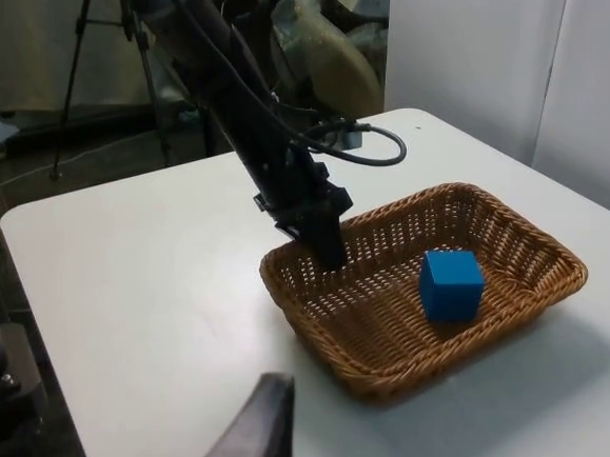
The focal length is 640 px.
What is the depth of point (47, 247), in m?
0.782
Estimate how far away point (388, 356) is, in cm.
61.9
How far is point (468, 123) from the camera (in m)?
1.125
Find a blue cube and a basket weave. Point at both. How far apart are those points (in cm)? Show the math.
Blue cube: at (452, 281), depth ≈ 62.9 cm
Basket weave: at (358, 316), depth ≈ 66.7 cm
Offset across the image ≈ 9.7 cm
Depth offset = 66.7 - 62.9 = 3.8 cm
Distance = √(offset across the image² + depth offset²) = √(9.7² + 3.8²) = 10.4 cm
